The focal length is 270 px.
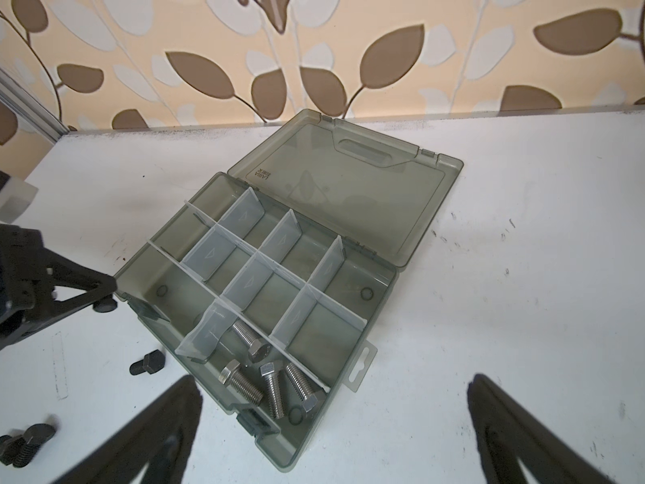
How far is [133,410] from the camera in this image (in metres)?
0.318

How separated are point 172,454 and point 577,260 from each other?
407 millimetres

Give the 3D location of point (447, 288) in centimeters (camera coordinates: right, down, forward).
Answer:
(14.8, 5.1, 31.6)

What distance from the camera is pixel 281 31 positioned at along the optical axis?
41.6 cm

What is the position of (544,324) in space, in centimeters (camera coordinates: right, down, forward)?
(23.6, 8.2, 27.8)

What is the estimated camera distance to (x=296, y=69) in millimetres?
460

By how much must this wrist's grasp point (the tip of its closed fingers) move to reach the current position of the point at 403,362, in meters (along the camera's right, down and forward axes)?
(0.083, 0.072, 0.193)

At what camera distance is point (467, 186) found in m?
0.378

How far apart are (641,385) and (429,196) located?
0.888ft

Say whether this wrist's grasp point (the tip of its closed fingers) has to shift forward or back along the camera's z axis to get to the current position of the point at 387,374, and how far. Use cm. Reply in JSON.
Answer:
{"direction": "forward", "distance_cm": 19.0}

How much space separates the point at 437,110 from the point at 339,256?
1.103 ft

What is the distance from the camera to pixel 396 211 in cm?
37.2

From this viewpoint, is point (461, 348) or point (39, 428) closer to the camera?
point (461, 348)

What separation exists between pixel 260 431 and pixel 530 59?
1.877ft

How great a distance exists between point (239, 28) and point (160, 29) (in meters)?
0.132

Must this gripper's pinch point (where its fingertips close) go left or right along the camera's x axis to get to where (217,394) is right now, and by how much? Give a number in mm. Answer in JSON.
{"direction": "left", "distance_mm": 100}

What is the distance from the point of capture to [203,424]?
11.69 inches

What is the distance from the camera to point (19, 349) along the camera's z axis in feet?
1.256

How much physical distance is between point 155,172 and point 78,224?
0.145m

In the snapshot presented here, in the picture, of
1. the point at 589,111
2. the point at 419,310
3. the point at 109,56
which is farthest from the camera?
the point at 109,56

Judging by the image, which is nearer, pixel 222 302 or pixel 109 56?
pixel 222 302

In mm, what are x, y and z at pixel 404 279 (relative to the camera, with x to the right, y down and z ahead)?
(103, 42, 330)

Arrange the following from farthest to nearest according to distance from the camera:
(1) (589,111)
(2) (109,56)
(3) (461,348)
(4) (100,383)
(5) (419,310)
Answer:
(2) (109,56) > (1) (589,111) > (4) (100,383) > (5) (419,310) > (3) (461,348)

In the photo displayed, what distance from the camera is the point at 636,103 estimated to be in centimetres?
41.1

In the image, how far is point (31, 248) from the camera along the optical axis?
0.738ft

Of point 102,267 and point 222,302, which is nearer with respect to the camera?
point 222,302

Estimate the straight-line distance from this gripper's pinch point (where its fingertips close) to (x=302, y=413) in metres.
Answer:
0.219
